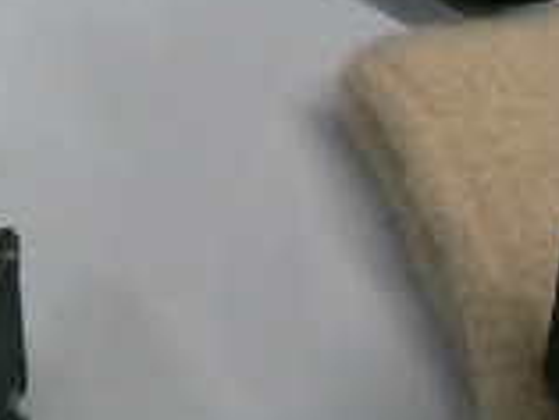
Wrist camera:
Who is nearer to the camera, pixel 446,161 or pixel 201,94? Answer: pixel 446,161
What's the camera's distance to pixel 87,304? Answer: 11.0 centimetres
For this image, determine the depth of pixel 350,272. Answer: 12.2 centimetres
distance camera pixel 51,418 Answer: 10.0 centimetres
